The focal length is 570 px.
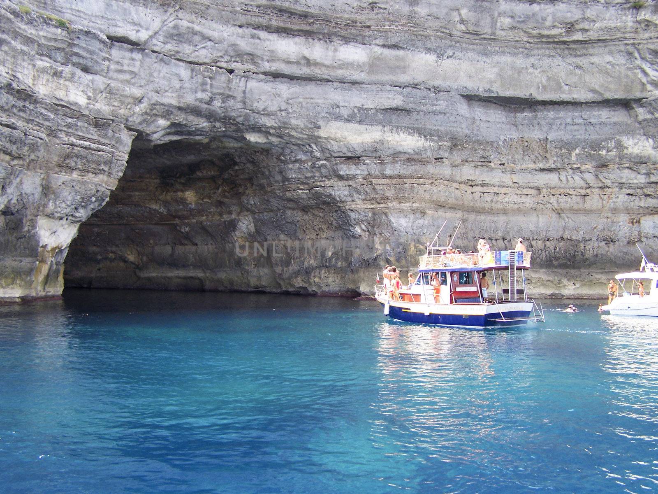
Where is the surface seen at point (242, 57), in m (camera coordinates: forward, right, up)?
(27.77, -4.20, 9.23)

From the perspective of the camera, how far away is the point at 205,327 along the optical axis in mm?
21094

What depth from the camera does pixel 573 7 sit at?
33.1 m

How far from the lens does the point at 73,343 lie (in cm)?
1672

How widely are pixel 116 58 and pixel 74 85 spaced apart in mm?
2244

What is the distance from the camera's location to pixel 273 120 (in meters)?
29.1

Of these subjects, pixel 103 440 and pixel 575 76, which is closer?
pixel 103 440

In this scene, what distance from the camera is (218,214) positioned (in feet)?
127

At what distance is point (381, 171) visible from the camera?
31.5m

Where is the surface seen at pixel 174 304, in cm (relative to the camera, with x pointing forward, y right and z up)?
(3064, -833, -311)

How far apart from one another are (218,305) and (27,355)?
51.2 feet

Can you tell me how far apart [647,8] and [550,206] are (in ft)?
40.6

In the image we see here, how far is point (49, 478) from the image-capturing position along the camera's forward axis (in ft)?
23.5

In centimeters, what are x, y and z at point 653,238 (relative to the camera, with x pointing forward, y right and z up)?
(3306, 1885, 47)

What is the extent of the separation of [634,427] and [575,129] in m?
28.3

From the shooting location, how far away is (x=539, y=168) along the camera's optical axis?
110 ft

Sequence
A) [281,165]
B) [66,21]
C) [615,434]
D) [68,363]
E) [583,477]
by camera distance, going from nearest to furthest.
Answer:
1. [583,477]
2. [615,434]
3. [68,363]
4. [66,21]
5. [281,165]

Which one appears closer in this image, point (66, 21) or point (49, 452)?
point (49, 452)

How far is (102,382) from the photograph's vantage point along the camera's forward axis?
12.0 metres

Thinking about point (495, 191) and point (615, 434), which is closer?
point (615, 434)

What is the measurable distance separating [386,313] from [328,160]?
10510 millimetres

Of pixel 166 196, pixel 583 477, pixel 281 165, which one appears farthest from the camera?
pixel 166 196

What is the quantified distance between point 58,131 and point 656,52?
3205 centimetres
